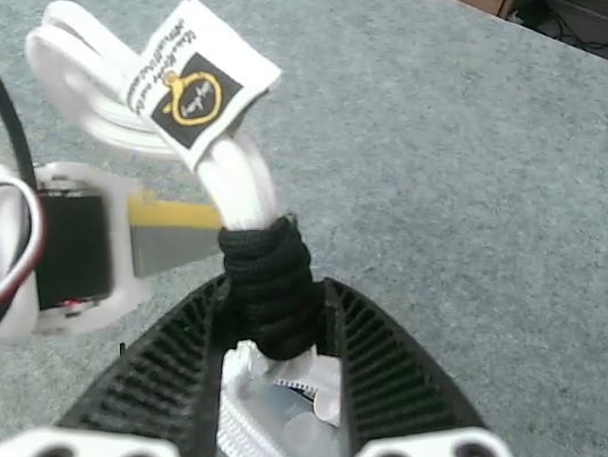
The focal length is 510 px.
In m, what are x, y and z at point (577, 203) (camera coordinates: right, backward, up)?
(0.203, -0.379, 0.019)

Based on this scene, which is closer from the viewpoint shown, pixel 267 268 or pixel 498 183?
pixel 267 268

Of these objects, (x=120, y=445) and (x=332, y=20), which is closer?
(x=120, y=445)

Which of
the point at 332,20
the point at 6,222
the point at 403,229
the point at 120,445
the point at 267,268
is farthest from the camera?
the point at 332,20

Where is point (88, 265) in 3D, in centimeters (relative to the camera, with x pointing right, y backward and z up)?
(-6.2, -15.0, -1.1)

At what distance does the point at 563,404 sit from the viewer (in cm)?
33.5

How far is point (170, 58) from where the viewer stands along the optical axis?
115 mm

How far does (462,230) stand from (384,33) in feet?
0.612

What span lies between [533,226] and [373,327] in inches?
12.01

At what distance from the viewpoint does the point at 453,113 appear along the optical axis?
40.8 cm

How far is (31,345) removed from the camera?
359 mm

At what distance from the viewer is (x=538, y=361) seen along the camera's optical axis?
344 millimetres

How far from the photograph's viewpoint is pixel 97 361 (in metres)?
0.354

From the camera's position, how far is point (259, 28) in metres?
0.444

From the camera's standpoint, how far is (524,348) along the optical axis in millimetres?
347

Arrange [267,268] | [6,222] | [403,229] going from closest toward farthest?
[267,268]
[6,222]
[403,229]

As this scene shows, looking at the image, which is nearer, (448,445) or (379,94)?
(448,445)

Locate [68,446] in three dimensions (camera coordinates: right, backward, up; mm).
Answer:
(-35, -78, -32)

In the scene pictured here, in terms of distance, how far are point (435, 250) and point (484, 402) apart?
0.105 m

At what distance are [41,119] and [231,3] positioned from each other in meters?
0.189

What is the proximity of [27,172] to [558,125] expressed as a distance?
384mm

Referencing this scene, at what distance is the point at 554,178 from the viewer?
38.7cm
